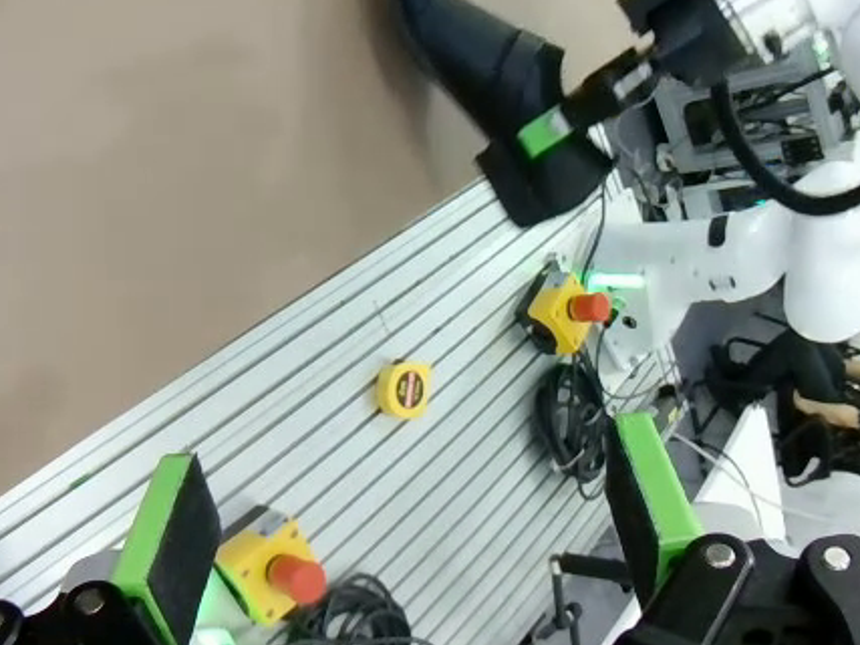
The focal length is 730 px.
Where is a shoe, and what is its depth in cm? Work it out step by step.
Location: (496, 69)
Endpoints: (446, 89), (537, 36)
Size in pixels = √((537 - 446)² + (89 - 36)²) = 105 px
Real size ≈ 8.3 cm
Depth = focal length · real size / size in pixels = 730 · 8.3 / 105 = 57.7 cm
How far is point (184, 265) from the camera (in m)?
0.471
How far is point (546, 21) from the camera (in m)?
0.778
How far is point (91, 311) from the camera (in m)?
0.424
